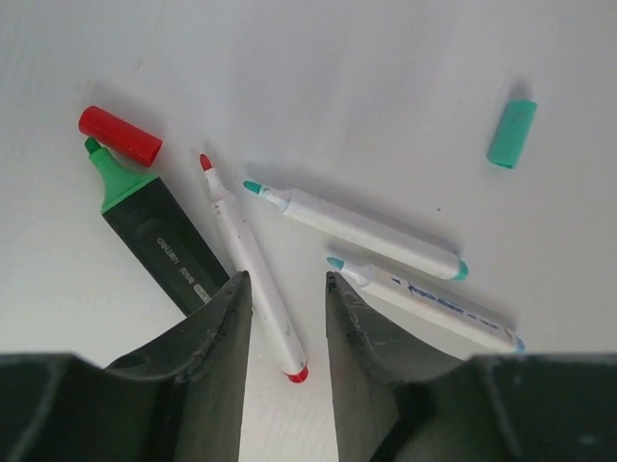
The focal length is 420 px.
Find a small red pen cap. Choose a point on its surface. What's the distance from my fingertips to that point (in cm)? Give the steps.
Where the fingertips would meet: at (287, 281), depth ~ 14.9 cm
Small red pen cap: at (135, 143), depth ~ 16.5 cm
Forward = object depth - fingertip depth = 16.5 - 14.9 = 1.6 cm
Right of the fingertips ~ -6.1 cm
Down from the fingertips ~ -5.3 cm
Total distance = sqrt(forward**2 + right**2 + down**2) = sqrt(1.6**2 + (-6.1)**2 + (-5.3)**2) = 8.2 cm
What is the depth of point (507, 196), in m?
0.200
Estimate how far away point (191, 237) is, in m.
0.171
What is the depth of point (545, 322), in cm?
21.6
